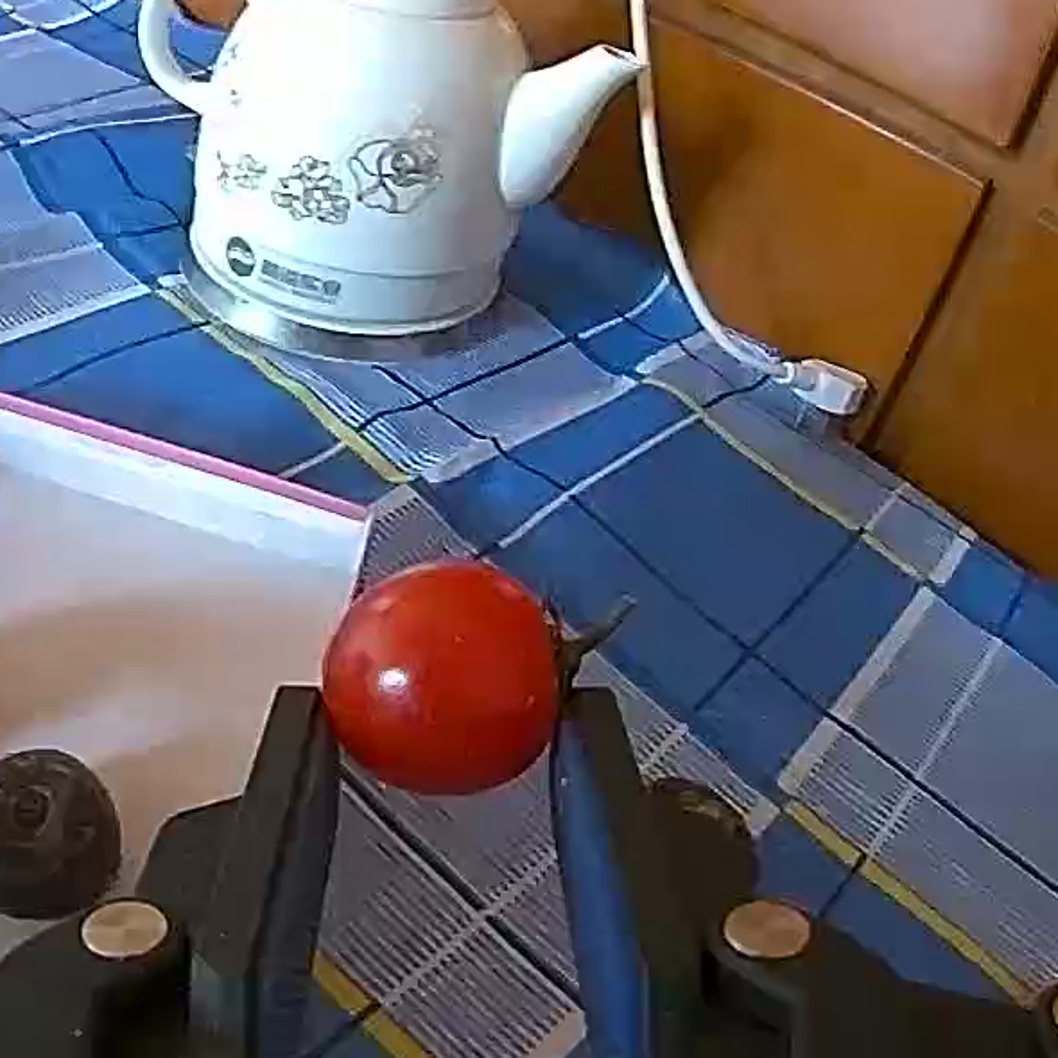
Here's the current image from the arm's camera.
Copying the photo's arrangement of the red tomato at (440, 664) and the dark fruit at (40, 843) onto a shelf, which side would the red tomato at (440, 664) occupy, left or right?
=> Right.
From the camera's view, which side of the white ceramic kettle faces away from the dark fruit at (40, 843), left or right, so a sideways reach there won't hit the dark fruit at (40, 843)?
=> Right.
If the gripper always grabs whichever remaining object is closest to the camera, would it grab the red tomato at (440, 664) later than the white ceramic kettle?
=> No.
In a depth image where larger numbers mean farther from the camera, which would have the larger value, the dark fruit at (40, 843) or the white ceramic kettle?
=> The white ceramic kettle.
